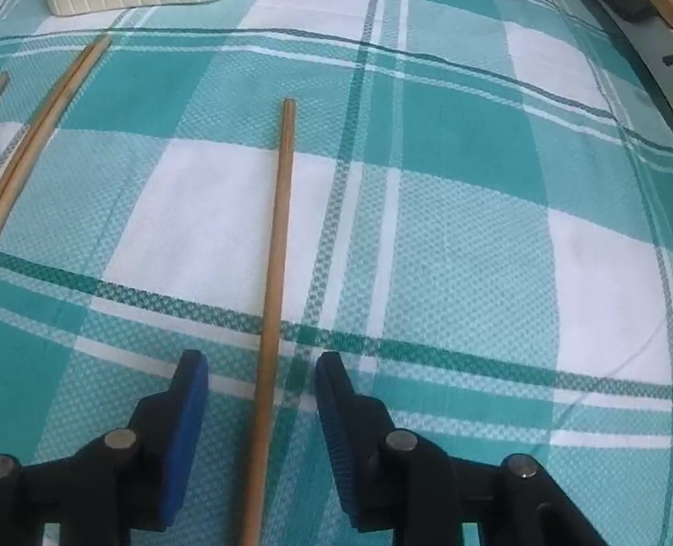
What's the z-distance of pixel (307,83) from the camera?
19.4 cm
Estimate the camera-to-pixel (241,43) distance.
20.5 cm
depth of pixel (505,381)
13.7 cm
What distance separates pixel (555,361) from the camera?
14.2 cm
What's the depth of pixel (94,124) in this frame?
16.9 cm
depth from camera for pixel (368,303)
14.5 cm
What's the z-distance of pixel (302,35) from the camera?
21.2 cm
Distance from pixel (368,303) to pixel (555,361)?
7.9 cm
